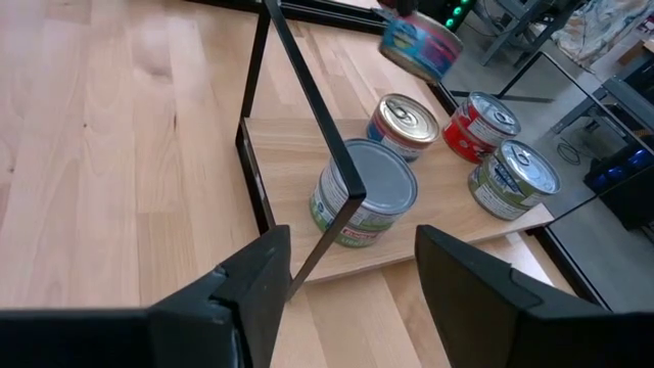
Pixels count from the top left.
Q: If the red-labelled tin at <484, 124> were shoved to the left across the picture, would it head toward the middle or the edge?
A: The middle.
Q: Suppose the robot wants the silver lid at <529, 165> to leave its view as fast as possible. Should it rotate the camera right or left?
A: Left.
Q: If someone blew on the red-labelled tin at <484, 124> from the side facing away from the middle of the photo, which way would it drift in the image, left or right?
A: Left.
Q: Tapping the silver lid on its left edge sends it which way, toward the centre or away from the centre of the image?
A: Away from the centre.
